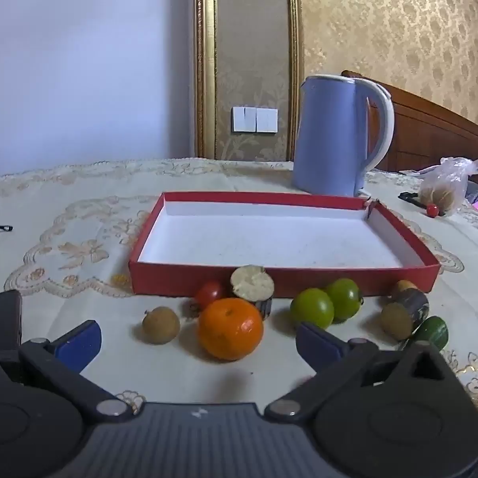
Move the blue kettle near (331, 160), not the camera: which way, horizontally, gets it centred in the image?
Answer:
Left
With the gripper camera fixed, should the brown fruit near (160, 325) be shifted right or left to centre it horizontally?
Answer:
Right
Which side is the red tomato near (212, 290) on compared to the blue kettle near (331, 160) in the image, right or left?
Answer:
Left
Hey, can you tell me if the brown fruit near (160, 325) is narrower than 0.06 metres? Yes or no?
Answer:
Yes
